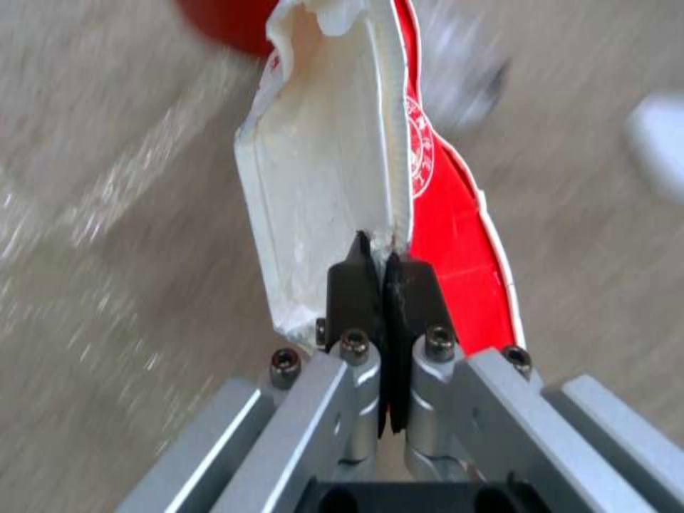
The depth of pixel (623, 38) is 13.7 in.
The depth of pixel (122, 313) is 9.1 in.
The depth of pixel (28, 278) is 9.6 in.
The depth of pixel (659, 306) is 9.1 in.
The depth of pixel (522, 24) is 14.2 in.
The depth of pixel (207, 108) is 12.3 in.
